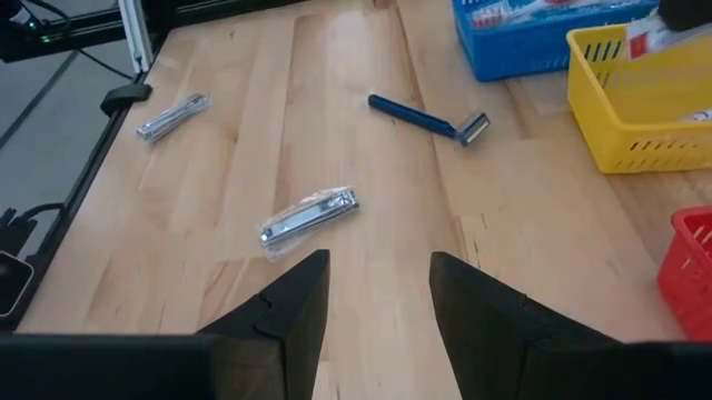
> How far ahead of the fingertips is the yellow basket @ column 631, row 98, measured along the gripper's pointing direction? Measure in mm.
The remaining forward travel before the fingers are even with the yellow basket @ column 631, row 98 is 212 mm.
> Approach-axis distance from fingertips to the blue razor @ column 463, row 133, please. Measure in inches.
In the pointing direction, the distance still to close between the jaws and the blue razor @ column 463, row 133 is 7.5 in.
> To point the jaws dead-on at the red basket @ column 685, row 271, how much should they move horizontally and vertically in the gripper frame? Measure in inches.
The in-plane displacement from the gripper axis to the red basket @ column 685, row 271 amounts to 6.1 in to the right and 1.5 in down.
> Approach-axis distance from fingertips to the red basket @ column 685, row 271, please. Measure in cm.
The forward offset of the red basket @ column 685, row 271 from the gripper's fingertips along the gripper's pointing direction is 6.0 cm.
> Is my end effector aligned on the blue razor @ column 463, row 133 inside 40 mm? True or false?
false
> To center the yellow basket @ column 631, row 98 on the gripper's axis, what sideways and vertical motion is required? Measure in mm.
The alignment correction needed for the yellow basket @ column 631, row 98 in the gripper frame is 220 mm to the right and 33 mm up.
